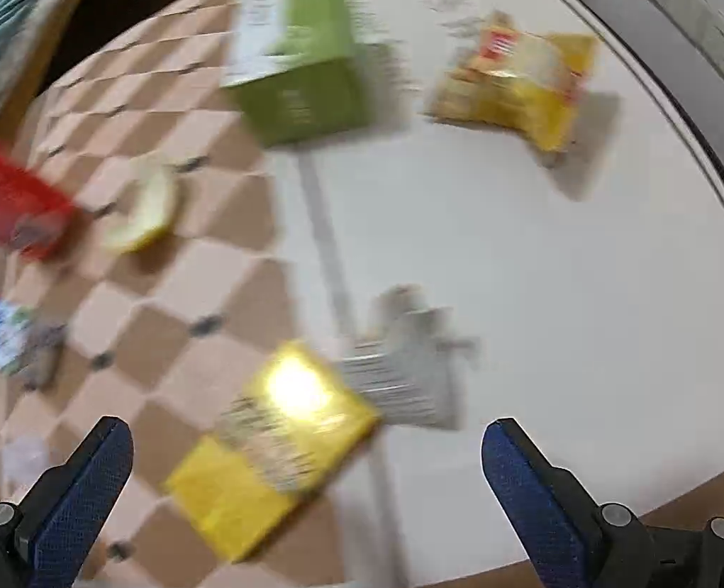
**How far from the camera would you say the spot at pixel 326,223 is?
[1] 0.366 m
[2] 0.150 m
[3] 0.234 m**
3

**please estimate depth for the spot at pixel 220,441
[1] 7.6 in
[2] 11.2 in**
1

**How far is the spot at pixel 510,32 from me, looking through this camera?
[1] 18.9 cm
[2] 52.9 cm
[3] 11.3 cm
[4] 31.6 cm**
1

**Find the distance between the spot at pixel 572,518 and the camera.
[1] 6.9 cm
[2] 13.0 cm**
1

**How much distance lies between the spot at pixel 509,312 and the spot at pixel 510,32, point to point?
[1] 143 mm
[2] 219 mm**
1

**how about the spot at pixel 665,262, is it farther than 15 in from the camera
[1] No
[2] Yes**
1

